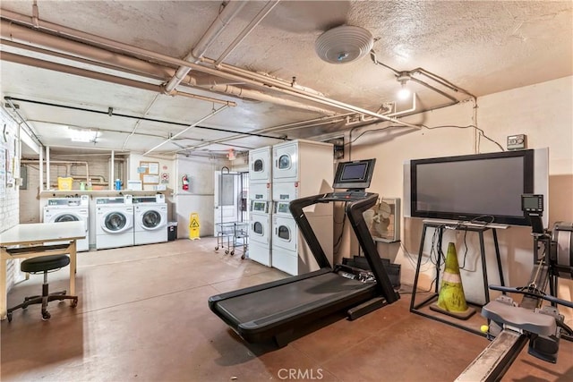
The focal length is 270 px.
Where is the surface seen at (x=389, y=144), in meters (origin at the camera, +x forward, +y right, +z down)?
(4.25, 1.61, -0.73)

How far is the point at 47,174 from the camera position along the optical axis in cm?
621

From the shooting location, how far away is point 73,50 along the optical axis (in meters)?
1.95

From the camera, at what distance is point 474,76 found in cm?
271

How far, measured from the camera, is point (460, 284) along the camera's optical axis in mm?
3023

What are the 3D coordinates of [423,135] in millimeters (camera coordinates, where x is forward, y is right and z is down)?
(3832, 1946, -786)

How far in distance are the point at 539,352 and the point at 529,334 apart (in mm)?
92

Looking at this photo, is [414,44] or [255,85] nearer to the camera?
[414,44]

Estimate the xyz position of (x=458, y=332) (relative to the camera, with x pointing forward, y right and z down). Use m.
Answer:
(2.62, 1.67, 1.37)

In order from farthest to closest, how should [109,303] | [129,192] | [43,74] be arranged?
[129,192], [109,303], [43,74]

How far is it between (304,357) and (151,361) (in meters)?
1.21

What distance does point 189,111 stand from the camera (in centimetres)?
381

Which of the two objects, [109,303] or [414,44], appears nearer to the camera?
[414,44]

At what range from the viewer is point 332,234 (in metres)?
4.66

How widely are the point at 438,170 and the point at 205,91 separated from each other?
292 centimetres

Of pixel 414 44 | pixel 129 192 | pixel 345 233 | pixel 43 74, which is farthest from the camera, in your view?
pixel 129 192

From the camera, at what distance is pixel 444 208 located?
10.6 feet

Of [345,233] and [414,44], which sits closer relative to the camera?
[414,44]

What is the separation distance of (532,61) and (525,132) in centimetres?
89

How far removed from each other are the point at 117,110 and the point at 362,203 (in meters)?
3.47

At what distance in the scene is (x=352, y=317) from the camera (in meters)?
2.83

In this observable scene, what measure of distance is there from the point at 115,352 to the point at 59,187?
557 cm

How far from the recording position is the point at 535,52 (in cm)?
222
